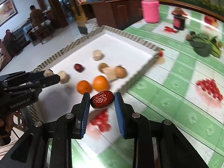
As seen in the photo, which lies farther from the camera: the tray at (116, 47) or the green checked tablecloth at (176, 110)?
the tray

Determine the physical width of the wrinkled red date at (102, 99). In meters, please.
approx. 0.02 meters

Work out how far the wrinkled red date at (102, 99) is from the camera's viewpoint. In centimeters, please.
approx. 11 centimeters

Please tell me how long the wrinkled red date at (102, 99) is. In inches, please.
approx. 1 inch

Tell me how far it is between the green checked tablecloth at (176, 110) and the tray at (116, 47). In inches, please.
approx. 10 inches

